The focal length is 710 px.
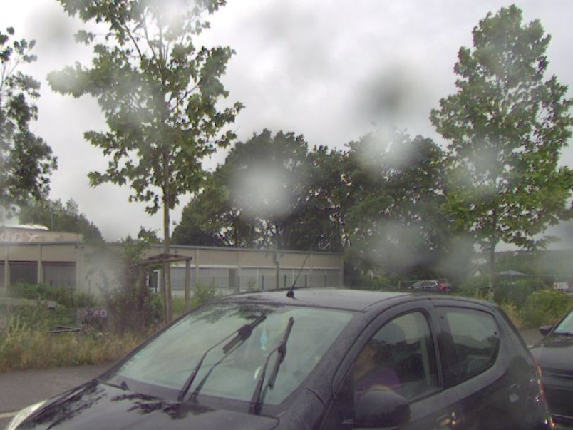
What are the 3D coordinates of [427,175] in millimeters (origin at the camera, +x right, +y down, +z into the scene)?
(11975, -3176, 66394)

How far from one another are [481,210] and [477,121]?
236 cm

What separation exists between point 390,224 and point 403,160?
6.48 meters

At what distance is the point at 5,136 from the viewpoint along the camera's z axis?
3591cm

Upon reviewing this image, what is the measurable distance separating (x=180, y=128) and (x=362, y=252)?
65.3m

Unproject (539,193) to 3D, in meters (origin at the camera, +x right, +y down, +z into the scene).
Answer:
(6.52, -0.48, 20.41)

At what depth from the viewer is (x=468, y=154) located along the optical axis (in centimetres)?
2289

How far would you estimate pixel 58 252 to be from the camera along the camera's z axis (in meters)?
46.7

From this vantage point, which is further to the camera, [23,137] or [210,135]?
[23,137]

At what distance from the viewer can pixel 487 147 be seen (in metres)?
21.8

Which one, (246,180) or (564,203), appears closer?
(564,203)

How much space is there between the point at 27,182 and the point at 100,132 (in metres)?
25.1

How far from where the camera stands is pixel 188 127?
40.0 ft

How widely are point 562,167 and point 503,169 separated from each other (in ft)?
4.65

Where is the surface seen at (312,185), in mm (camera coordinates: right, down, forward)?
(2458, -2880, 76187)

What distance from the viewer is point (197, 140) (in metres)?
13.1

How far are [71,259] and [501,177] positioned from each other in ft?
102

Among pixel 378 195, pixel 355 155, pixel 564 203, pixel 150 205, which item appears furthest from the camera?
pixel 355 155

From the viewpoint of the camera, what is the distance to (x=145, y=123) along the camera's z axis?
1143cm

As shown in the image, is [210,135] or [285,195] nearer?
[210,135]

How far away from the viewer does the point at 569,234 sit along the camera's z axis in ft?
69.8

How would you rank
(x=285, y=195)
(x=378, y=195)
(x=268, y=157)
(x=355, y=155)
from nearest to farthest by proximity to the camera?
1. (x=378, y=195)
2. (x=355, y=155)
3. (x=285, y=195)
4. (x=268, y=157)

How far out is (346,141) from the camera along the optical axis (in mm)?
69794
